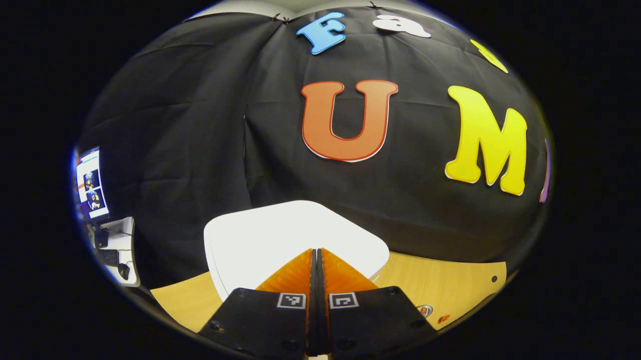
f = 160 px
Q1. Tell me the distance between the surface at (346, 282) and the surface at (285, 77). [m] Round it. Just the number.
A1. 0.66

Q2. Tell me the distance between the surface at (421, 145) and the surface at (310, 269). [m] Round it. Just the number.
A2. 0.39

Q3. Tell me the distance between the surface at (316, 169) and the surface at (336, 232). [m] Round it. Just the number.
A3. 0.29

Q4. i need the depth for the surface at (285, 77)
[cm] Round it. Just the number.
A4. 46

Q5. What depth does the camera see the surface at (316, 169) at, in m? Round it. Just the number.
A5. 0.48

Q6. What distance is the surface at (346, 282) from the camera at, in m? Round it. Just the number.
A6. 0.08

